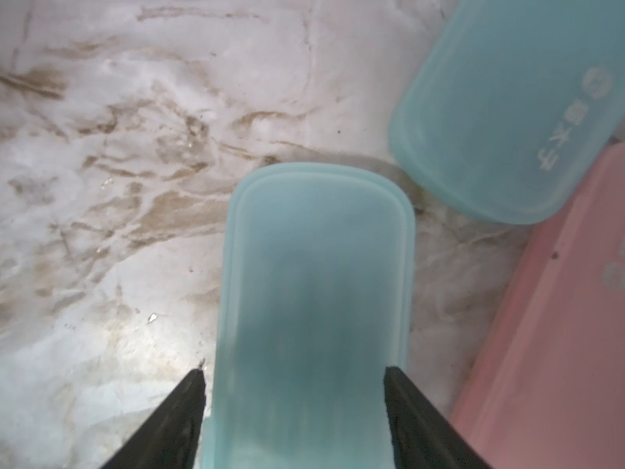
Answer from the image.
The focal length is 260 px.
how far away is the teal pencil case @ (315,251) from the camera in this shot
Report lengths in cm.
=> I'd estimate 11.5 cm.
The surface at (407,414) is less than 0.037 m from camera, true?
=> No
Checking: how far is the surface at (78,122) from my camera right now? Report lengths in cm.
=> Somewhere near 10.9 cm.
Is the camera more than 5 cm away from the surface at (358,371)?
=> Yes
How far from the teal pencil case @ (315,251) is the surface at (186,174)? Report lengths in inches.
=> 2.6 in or so.
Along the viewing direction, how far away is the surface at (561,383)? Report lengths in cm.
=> It's 12.8 cm away.
